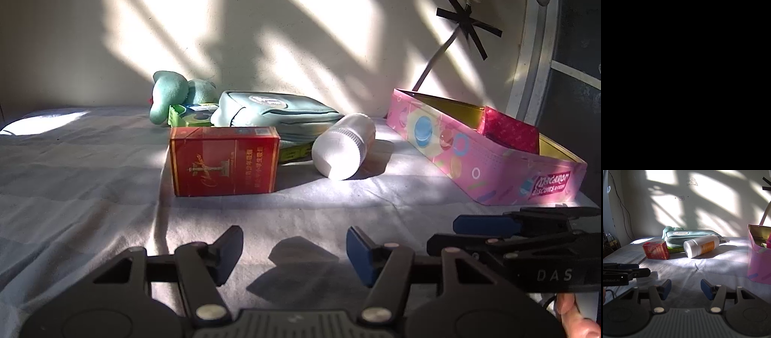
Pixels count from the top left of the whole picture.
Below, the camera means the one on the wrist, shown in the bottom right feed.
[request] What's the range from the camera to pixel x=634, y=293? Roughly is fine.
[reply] 3 in.
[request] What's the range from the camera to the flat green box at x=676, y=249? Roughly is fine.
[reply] 13 in.
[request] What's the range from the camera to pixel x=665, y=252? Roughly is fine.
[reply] 11 in.
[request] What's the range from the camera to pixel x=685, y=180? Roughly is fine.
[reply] 16 in.
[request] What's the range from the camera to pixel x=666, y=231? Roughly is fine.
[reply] 18 in.
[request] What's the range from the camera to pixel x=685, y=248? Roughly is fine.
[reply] 11 in.
